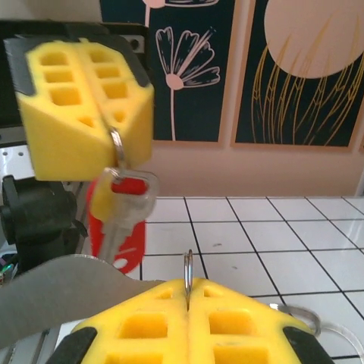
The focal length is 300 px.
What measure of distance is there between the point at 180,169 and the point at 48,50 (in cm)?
61.8

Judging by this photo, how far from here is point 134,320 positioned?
2.79 inches

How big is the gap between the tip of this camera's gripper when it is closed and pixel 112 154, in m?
0.052

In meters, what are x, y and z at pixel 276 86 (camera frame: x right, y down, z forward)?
(0.218, -0.220, 0.692)

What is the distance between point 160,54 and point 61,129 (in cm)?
58.6

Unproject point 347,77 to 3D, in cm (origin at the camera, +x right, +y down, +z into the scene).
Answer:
(39.0, -24.7, 70.2)

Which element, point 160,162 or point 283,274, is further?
point 160,162

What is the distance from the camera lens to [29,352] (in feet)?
1.076

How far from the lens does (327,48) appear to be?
0.670m

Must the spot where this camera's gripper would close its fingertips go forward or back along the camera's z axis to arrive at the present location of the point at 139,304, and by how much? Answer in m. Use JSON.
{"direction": "back", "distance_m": 0.019}

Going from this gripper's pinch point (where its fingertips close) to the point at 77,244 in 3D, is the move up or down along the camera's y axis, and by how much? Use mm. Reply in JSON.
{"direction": "down", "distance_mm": 67}

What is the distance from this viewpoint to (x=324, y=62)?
0.682 m

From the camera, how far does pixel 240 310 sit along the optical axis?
0.230 feet

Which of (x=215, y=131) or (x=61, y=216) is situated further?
(x=215, y=131)

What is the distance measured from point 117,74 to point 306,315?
0.407 m

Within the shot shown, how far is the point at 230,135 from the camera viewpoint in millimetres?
725

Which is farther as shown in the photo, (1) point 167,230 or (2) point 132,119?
(1) point 167,230

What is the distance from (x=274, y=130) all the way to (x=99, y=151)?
0.692 meters

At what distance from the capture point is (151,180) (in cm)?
11.0

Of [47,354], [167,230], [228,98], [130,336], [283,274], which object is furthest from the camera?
[228,98]

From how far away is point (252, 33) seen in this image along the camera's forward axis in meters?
0.638

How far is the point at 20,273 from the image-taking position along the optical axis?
1.347ft

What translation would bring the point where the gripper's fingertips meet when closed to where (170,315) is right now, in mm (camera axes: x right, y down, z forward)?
(-4, -5, -24)

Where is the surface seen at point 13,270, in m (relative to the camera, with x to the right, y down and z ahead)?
(-0.249, 0.131, 0.438)

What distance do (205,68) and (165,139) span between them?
0.179 m

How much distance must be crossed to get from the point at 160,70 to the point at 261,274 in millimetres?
456

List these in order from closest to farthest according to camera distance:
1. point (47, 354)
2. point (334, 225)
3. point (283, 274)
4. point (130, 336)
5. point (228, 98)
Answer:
point (130, 336) < point (47, 354) < point (283, 274) < point (334, 225) < point (228, 98)
